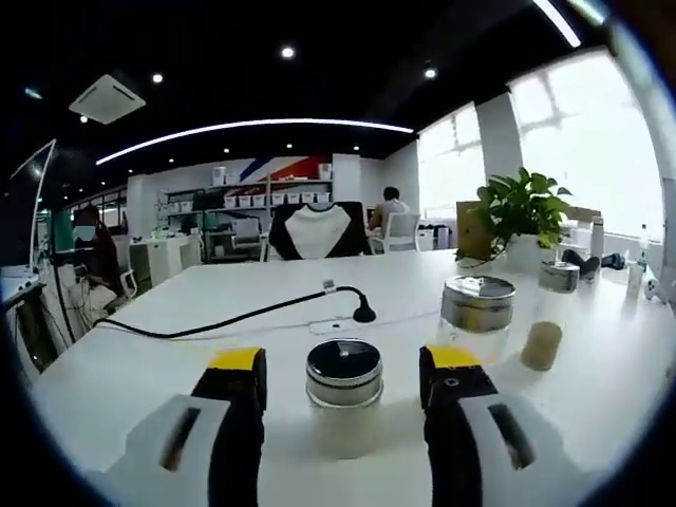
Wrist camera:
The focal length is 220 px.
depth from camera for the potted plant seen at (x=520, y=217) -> approx. 57.2 cm
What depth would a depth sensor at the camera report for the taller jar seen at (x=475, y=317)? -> approx. 11.3 cm
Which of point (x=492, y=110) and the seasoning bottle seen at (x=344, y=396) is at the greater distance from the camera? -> point (x=492, y=110)
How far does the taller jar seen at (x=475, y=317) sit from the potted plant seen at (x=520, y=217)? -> approx. 70.5 cm
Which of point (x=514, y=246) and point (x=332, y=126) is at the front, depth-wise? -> point (x=514, y=246)
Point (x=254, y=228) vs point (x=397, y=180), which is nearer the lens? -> point (x=254, y=228)
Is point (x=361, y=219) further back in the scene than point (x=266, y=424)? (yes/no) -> yes
